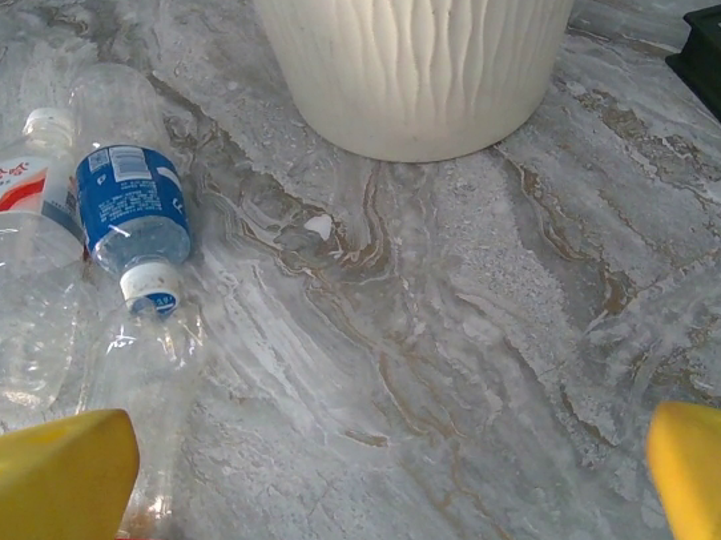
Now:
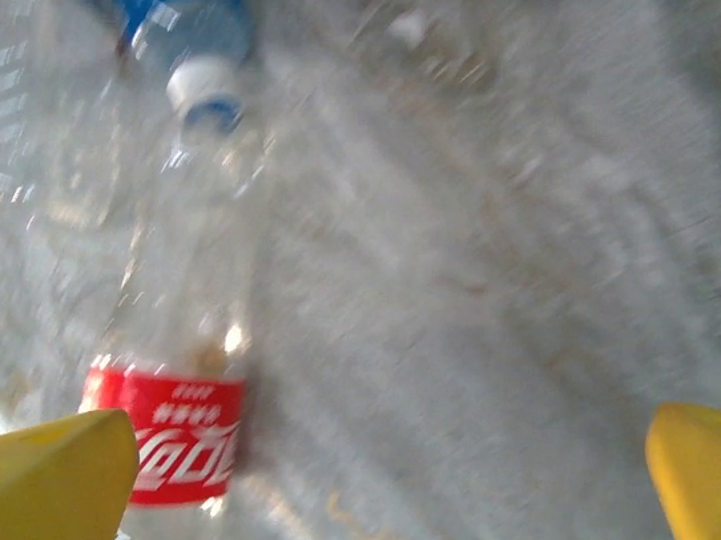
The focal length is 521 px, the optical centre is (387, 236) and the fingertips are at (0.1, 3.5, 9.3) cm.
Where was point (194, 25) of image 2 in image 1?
[145, 236]
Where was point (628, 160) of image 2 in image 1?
[496, 319]
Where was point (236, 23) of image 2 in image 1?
[179, 233]
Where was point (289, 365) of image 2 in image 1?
[211, 525]
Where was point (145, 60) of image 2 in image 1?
[104, 264]
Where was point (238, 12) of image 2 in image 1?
[182, 224]
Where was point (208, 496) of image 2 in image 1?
out of view
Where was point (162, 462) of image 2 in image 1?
out of view
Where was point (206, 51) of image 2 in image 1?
[153, 255]
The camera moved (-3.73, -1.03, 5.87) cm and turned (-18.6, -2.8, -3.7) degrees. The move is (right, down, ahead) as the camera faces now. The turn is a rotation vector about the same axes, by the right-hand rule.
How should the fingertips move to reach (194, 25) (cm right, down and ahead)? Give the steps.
Same point in image 1: (145, 236)
Lens distortion: small
Corrected for the turn = (145, 236) rotated by (18.6, 2.8, 3.7) degrees = (168, 47)
Disparity in x = 168 - 194 = -26 px
Pixels from centre = 168 - 387 = -219 px
Depth = (focal length · move right - pixels from centre · move ahead) / disparity = (521 · (-3.73) - (-219) · 5.87) / (-26) = (-1943.33 - (-1285.53)) / (-26) = -657.8 / (-26) = 25.3 cm
Right of the camera = (x - centre x) · depth / focal length = (194 - 387) · 25.3 / 521 = -9.4 cm
Down from the camera = (y - centre y) · depth / focal length = (25 - 236) · 25.3 / 521 = -10.2 cm
Offset = (right, down, depth) - fingertips = (-9.4, -10.2, 25.3) - (0.1, 3.5, 9.3) = (-9.5, -13.7, 16.0) cm
If I closed now, would that point be between the fingertips? no
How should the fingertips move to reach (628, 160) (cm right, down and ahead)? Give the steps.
Same point in image 1: (496, 319)
Lens distortion: small
Corrected for the turn = (496, 319) rotated by (18.6, 2.8, 3.7) degrees = (523, 156)
Disparity in x = 523 - 628 = -105 px
Pixels from centre = 523 - 387 = 136 px
Depth = (focal length · move right - pixels from centre · move ahead) / disparity = (521 · (-3.73) - 136 · 5.87) / (-105) = (-1943.33 - 798.32) / (-105) = -2741.65 / (-105) = 26.1 cm
Right of the camera = (x - centre x) · depth / focal length = (628 - 387) · 26.1 / 521 = 12.1 cm
Down from the camera = (y - centre y) · depth / focal length = (160 - 236) · 26.1 / 521 = -3.8 cm
Offset = (right, down, depth) - fingertips = (12.1, -3.8, 26.1) - (0.1, 3.5, 9.3) = (12.0, -7.3, 16.8) cm
If I closed now, would that point be between the fingertips? no
